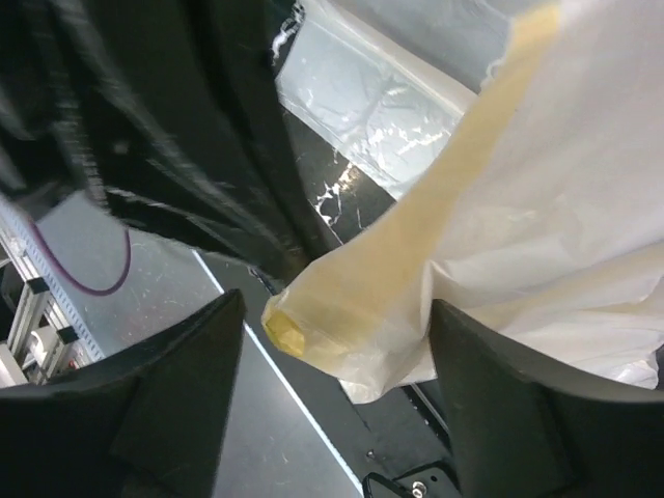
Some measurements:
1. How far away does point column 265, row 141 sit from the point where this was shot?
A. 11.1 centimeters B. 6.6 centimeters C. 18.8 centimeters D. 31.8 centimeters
A.
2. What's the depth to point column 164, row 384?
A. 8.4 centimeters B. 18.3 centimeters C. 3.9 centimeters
A.
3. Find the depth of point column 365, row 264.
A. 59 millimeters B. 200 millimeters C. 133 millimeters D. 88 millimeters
C.
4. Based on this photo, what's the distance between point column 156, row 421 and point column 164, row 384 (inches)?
0.3 inches
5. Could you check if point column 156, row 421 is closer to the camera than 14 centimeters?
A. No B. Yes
B.
